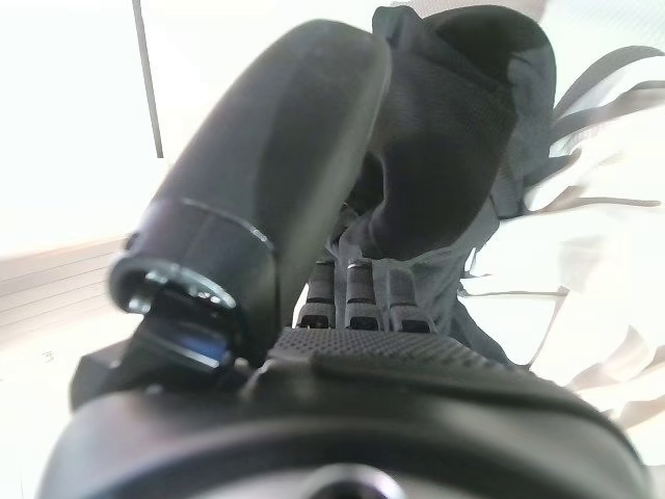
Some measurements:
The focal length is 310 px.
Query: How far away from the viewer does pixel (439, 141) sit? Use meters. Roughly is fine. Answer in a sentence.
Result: The estimated depth of pixel (439, 141) from the camera is 0.17 m.
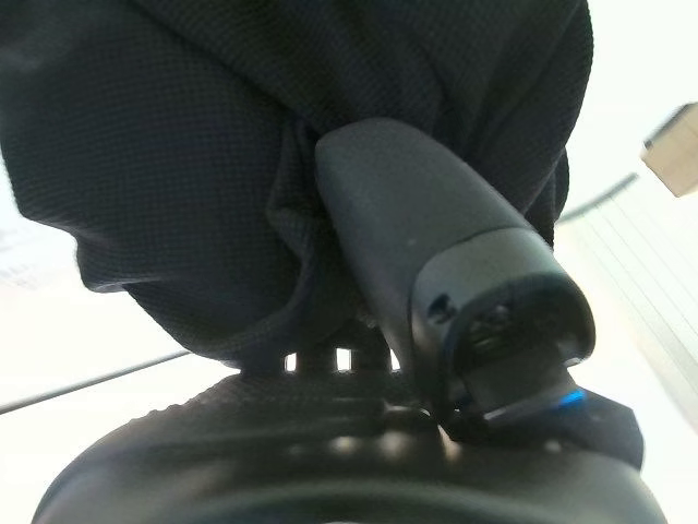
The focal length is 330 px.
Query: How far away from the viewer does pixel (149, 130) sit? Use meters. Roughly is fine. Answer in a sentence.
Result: The estimated depth of pixel (149, 130) from the camera is 0.07 m.
